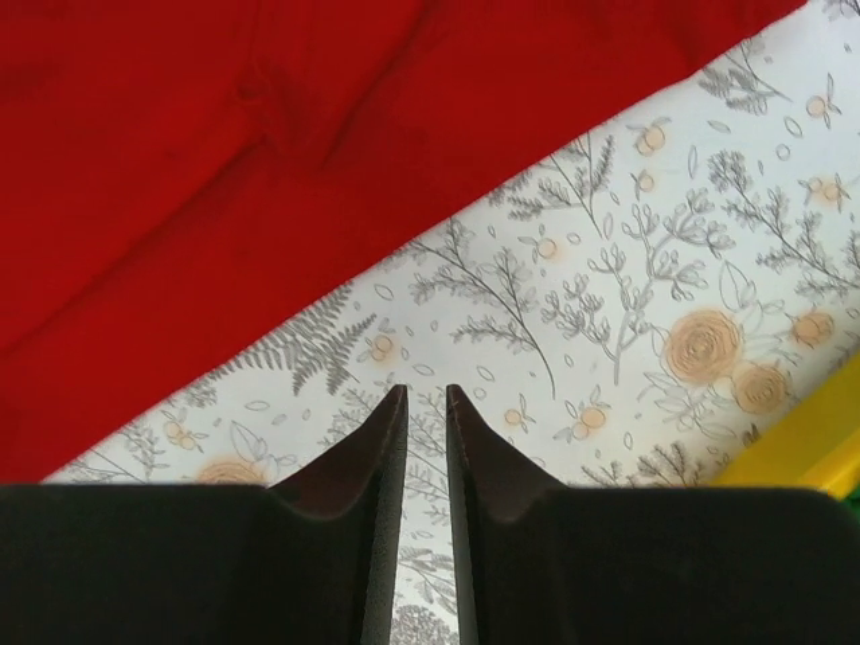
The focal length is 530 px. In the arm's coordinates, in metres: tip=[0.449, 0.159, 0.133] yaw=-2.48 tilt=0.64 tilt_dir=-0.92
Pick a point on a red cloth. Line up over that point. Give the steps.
Red cloth: at (217, 157)
Where the gripper would land: (426, 312)
Offset right in the image ≈ -0.096 m
Offset up in the image ≈ 0.074 m
Image right, in the arm's axes = (cos(yaw), sin(yaw)) = (cos(-2.48), sin(-2.48)) = (-0.789, -0.614)
Image up, in the arm's axes = (-sin(yaw), cos(yaw)) = (0.614, -0.789)
Move = offset right * image right + offset up * image up = -0.096 * (-0.789, -0.614) + 0.074 * (0.614, -0.789) = (0.121, 0.001) m
Goal = tip + move = (0.449, 0.159) + (0.121, 0.001) = (0.570, 0.160) m
Length of the move = sqrt(0.121^2 + 0.001^2) = 0.121 m
Already lined up (within 0.02 m)? 0.121 >= 0.02, so no
